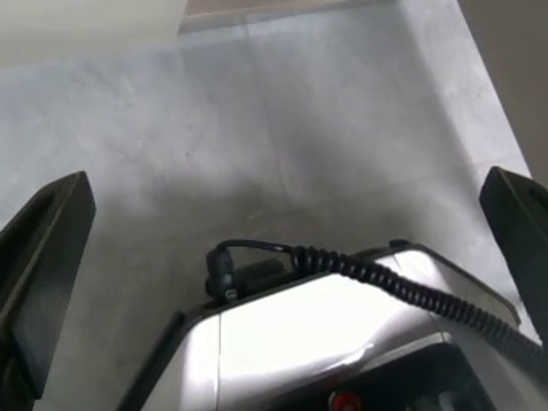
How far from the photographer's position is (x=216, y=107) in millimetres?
684

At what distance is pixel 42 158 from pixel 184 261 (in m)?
0.213

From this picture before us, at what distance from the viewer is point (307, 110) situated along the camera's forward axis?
722 millimetres

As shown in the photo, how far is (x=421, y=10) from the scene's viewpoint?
0.781 m

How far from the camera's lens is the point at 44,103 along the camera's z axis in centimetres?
61.8

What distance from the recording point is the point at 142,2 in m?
0.459

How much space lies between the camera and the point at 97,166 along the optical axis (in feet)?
2.082

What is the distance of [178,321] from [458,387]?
277 mm

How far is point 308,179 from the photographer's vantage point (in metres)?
0.719

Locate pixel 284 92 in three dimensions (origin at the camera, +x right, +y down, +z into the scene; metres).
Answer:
(0.013, -0.153, 0.713)

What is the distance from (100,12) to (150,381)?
32.2 centimetres

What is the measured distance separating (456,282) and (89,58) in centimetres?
49.5

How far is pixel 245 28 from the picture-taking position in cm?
69.9

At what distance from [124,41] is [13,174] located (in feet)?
0.704

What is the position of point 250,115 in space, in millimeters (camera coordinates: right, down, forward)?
(-32, -120, 697)

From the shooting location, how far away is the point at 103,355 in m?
0.627

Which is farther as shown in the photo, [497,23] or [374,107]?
[374,107]

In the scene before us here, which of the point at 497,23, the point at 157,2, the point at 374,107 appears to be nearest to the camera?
the point at 157,2

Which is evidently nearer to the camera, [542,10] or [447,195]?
[542,10]

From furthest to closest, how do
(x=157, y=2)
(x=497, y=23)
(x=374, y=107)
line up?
(x=374, y=107), (x=497, y=23), (x=157, y=2)

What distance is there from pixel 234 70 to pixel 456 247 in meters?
0.414

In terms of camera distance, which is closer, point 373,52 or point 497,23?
point 497,23

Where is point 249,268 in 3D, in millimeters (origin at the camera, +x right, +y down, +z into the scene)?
(-24, 59, 485)
